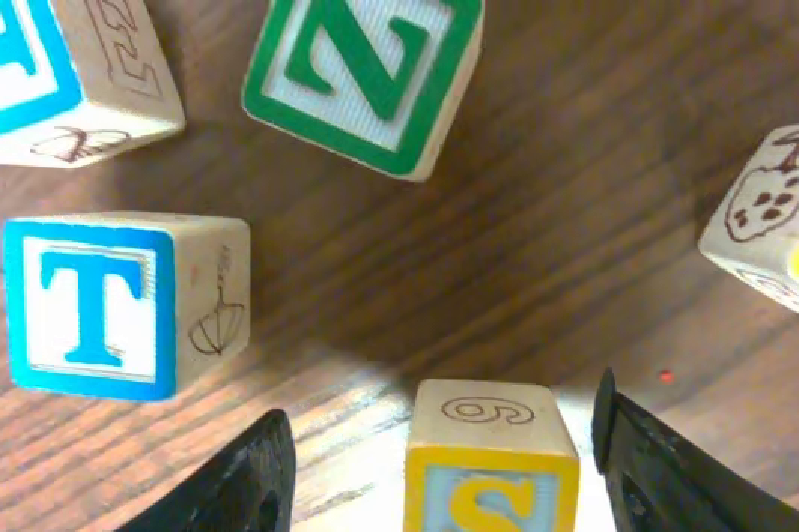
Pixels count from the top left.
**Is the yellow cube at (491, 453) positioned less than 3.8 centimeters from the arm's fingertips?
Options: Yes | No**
Yes

